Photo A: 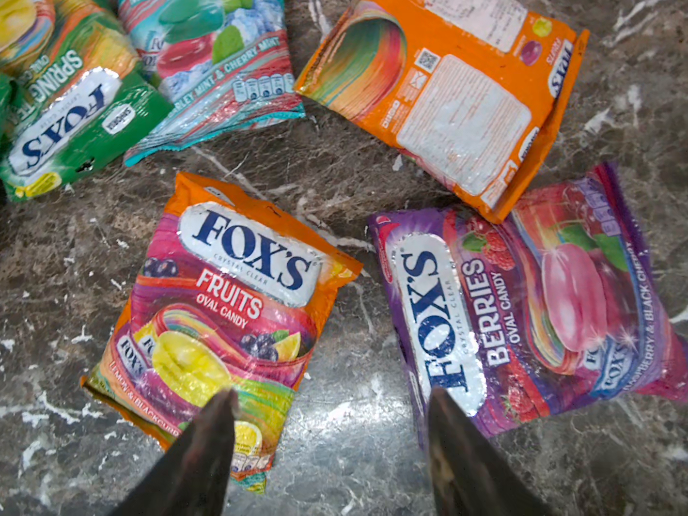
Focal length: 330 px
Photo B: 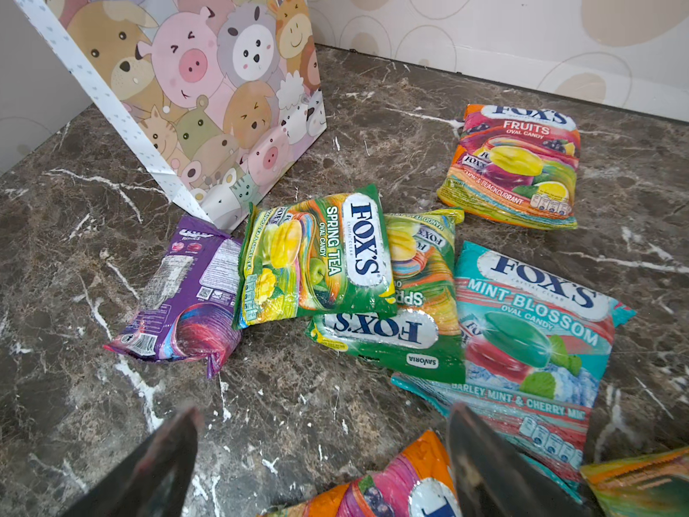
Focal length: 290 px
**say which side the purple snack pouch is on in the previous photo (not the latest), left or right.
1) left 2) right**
2

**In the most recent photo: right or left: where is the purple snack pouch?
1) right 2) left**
2

